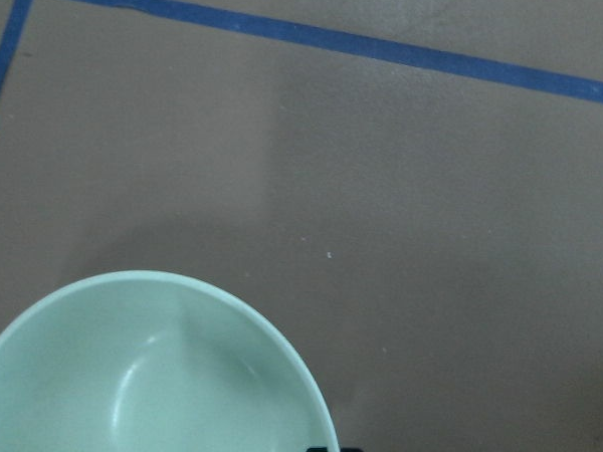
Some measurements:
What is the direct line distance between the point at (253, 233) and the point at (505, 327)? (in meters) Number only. 0.118
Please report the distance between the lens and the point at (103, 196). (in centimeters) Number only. 21.9
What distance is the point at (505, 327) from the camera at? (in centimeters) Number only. 20.4
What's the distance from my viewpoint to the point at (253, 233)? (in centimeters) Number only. 21.4
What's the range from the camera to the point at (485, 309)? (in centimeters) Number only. 20.5
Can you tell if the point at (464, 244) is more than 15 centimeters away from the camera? yep
